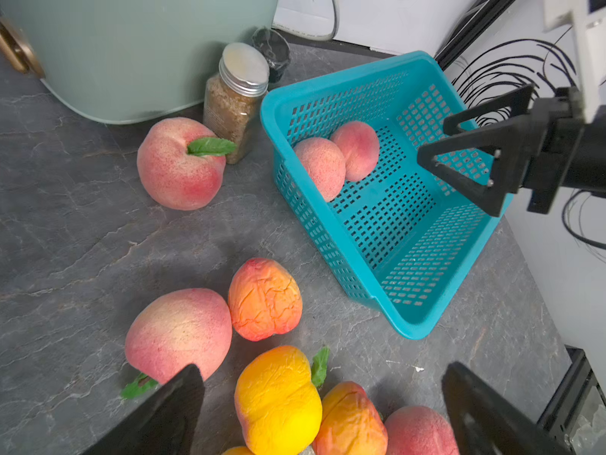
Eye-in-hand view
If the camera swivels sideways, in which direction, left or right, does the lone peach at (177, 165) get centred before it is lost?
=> left
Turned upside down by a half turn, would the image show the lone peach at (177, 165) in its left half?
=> no
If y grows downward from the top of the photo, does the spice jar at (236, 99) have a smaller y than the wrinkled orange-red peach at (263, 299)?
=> yes
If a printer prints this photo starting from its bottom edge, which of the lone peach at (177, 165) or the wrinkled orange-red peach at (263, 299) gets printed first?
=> the wrinkled orange-red peach
